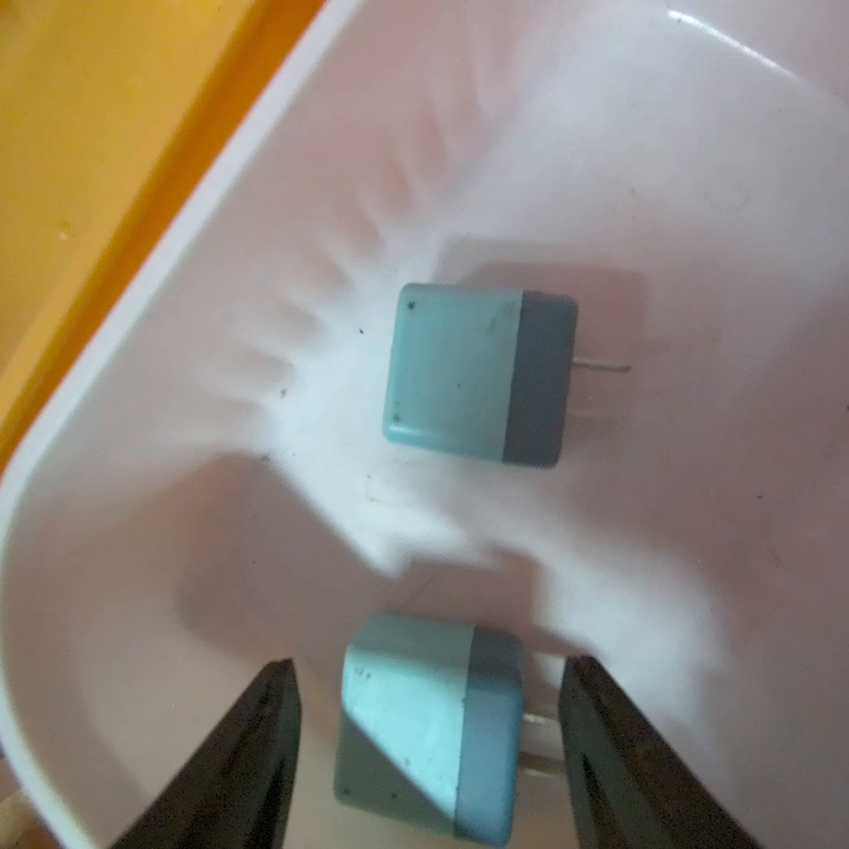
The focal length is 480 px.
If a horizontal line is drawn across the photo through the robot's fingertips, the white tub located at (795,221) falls above it.
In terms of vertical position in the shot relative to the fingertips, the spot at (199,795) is further down.
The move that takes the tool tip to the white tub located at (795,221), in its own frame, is 99 mm to the right, 74 mm up and 77 mm forward.
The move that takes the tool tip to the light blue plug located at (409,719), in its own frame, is 5 mm to the left, 27 mm down and 11 mm forward.
